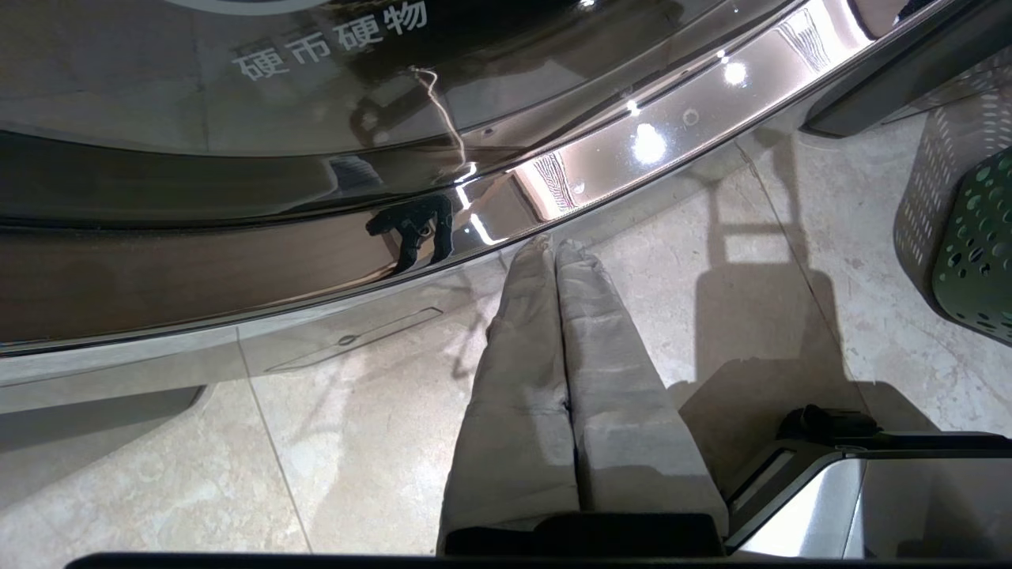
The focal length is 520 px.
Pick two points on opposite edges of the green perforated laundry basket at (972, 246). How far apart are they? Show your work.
Actual size ≈ 19.4 cm
Edge pixels: (972, 168), (972, 327)
Size in pixels = 327 - 168 = 159 px
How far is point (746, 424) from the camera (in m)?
0.62
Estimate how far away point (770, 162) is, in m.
0.66
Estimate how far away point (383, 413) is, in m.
0.62
